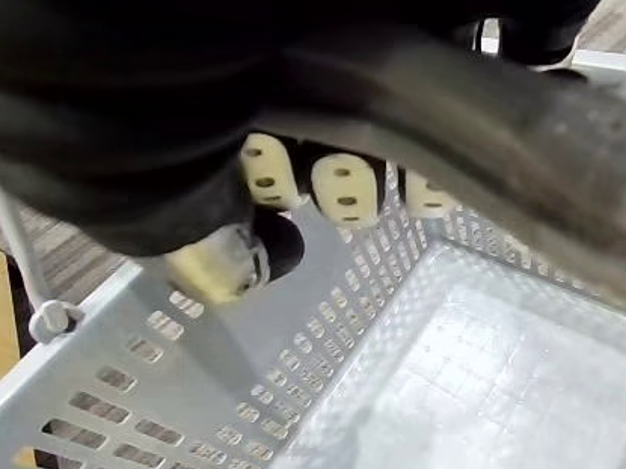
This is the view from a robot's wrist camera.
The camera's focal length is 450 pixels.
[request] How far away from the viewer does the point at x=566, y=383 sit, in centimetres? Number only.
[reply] 29.4
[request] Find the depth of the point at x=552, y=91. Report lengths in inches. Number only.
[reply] 2.4
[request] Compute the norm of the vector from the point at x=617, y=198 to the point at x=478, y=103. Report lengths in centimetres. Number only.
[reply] 2.5
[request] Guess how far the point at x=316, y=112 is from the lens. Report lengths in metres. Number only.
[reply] 0.072
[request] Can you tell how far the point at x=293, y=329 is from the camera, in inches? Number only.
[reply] 11.3
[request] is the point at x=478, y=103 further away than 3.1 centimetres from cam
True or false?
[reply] True.
